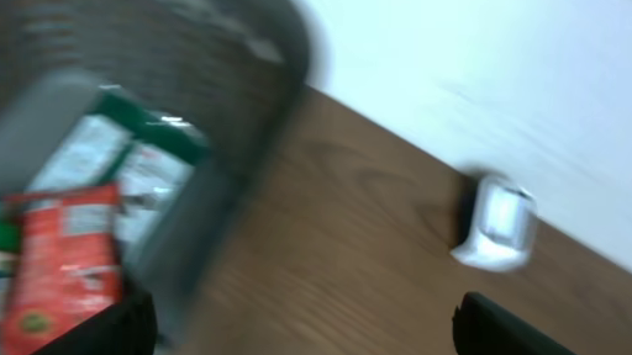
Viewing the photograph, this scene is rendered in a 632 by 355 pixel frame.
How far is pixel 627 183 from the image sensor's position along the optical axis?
23.00 inches

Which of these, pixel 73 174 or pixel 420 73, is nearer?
pixel 73 174

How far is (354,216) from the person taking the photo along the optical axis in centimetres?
60.1

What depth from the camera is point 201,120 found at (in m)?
0.49

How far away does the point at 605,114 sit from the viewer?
0.50 meters

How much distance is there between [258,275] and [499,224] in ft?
1.20

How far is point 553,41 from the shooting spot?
43.8 centimetres

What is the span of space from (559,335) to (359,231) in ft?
1.28

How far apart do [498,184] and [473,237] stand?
3.51 inches

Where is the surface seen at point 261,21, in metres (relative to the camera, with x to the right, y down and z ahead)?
(-0.045, -0.129, 0.327)

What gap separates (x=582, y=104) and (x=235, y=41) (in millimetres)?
425

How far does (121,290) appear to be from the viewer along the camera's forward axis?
15.81 inches

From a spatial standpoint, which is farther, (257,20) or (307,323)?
(307,323)

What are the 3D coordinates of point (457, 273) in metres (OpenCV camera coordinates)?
(0.221, 0.150, 0.635)

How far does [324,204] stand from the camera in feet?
1.93

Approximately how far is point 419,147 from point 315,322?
13.35 inches

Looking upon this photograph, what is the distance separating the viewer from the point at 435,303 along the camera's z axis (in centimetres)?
60.3

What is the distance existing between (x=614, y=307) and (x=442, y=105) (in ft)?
1.69

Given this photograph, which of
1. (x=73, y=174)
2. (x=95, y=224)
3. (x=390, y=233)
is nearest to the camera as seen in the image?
(x=95, y=224)

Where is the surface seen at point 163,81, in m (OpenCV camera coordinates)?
(-0.171, -0.107, 0.443)

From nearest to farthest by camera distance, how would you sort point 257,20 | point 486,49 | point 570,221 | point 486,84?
point 257,20 → point 486,49 → point 486,84 → point 570,221

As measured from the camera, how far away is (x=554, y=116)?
0.53 meters

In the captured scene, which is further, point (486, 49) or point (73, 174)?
point (486, 49)
